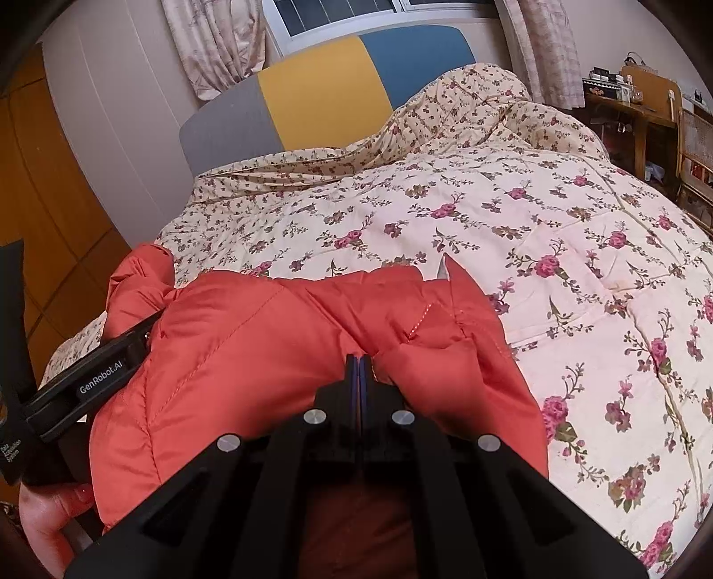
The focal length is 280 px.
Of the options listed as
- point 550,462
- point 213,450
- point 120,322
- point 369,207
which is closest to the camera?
point 213,450

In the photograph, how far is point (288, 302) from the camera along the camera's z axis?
145 mm

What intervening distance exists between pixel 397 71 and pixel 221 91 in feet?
2.31

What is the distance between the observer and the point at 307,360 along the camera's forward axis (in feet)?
0.42

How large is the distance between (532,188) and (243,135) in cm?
88.8

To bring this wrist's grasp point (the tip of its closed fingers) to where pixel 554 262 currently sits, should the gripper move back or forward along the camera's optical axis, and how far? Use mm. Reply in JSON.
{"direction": "forward", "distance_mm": 46}

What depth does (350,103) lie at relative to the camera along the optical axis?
0.72 metres

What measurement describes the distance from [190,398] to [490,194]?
0.31m

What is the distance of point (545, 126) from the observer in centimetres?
49.8

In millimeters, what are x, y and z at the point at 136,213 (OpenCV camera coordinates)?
(-1327, -517, 1219)

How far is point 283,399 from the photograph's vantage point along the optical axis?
0.12 m

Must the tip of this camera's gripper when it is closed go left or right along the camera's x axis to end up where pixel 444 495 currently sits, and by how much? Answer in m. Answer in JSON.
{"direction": "right", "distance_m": 0.019}

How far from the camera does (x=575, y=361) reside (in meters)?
0.12

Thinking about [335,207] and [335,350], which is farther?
[335,207]

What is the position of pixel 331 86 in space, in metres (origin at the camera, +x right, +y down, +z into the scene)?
(-0.078, -0.680, 0.691)

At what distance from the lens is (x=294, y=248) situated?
0.985 feet

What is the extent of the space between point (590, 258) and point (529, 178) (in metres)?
0.15

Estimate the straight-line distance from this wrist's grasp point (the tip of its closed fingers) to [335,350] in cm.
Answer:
1.7

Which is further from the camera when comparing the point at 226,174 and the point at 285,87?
the point at 226,174

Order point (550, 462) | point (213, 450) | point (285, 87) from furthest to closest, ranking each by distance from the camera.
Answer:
point (285, 87), point (550, 462), point (213, 450)

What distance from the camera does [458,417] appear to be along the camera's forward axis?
0.326ft

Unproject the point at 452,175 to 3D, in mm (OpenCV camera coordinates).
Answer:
(121, -154, 309)

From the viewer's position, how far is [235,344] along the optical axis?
125 mm

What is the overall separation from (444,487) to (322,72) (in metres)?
1.00

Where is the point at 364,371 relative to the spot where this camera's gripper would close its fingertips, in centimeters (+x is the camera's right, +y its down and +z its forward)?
(0.2, -0.7, -1.9)

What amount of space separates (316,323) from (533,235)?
0.648ft
